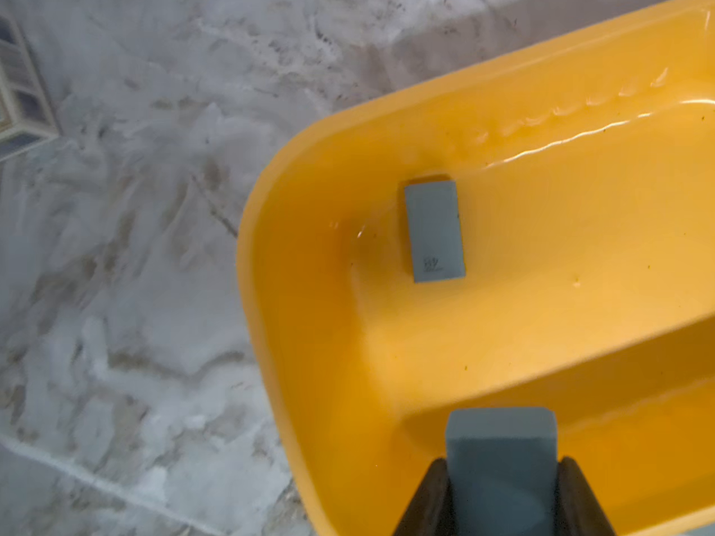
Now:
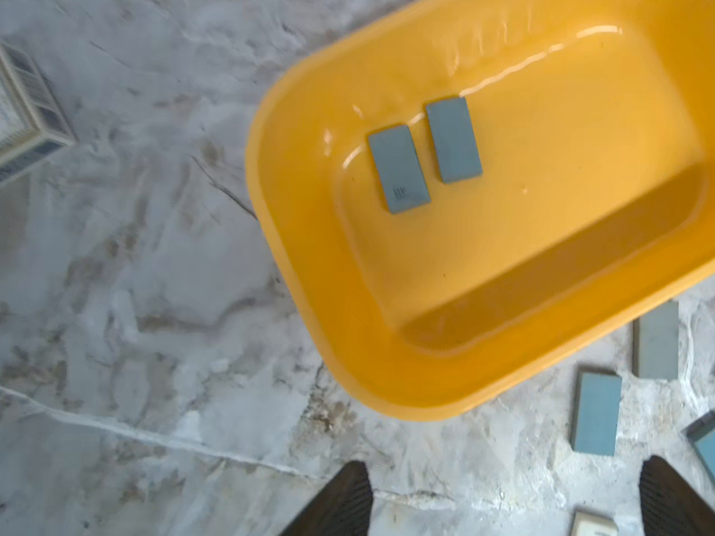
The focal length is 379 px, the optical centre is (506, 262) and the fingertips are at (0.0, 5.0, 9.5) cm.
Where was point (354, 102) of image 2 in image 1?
[389, 158]
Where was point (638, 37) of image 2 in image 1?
out of view
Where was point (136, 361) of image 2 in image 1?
[102, 400]
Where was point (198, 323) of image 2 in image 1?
[176, 370]
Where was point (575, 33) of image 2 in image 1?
[674, 102]
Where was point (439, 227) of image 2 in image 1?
[470, 309]
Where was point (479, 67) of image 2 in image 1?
[548, 127]
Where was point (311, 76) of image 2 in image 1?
[336, 136]
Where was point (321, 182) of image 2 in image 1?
[332, 243]
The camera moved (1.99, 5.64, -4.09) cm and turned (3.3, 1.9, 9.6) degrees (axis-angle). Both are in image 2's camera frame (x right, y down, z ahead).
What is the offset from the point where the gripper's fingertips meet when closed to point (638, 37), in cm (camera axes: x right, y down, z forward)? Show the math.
Match in image 1: out of view, so can't triangulate
Depth by eye ≈ 23.4 cm
Right of the camera ≈ 8.1 cm
Down from the camera ≈ -13.1 cm
Offset = (right, down, depth) - fingertips = (8.1, -13.1, 23.4) - (0.0, 5.0, 9.5) = (8.1, -18.1, 13.9) cm
Between the fingers? no
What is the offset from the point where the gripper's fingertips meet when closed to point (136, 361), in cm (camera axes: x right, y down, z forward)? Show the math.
Match in image 1: (102, 400)
Lens distortion: small
With the camera's turn undone = (102, 400) rotated by (-3.3, -1.9, -9.6) degrees = (95, 503)
Shift in y = 503 - 361 = 142 px
Pixels from centre = 503 - 262 = 241 px
Depth = (focal length · move down - pixels from centre · move ahead) / shift = (379 · 5.64 - 241 · (-4.09)) / 142 = (2137.56 - (-985.69)) / 142 = 3123.25 / 142 = 22.0 cm
Right of the camera ≈ -21.6 cm
Down from the camera ≈ 5.3 cm
Offset = (right, down, depth) - fingertips = (-21.6, 5.3, 22.0) - (0.0, 5.0, 9.5) = (-21.6, 0.3, 12.5) cm
Between the fingers? no
